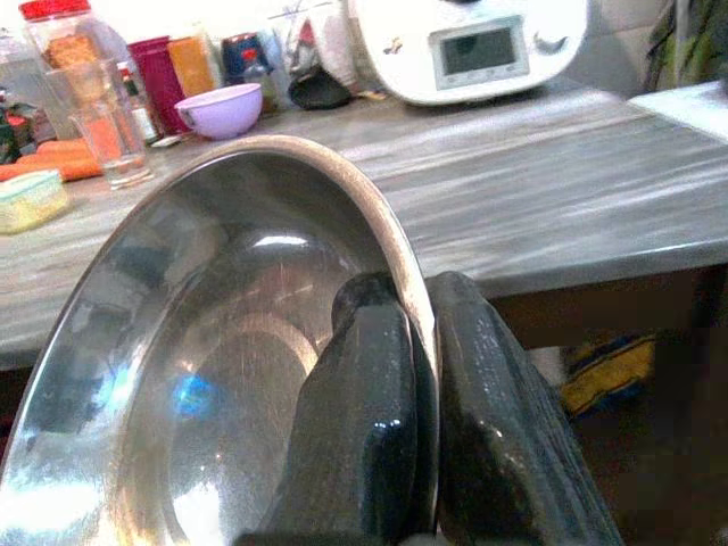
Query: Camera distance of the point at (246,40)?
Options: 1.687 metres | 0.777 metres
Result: 0.777 metres
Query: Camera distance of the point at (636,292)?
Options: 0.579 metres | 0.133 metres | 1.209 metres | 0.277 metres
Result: 0.277 metres
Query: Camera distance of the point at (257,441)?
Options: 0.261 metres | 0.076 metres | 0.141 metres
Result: 0.141 metres
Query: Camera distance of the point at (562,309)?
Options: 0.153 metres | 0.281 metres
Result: 0.281 metres
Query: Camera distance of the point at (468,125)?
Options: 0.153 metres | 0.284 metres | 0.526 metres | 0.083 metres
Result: 0.526 metres
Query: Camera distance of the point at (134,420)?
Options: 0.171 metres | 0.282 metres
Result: 0.171 metres
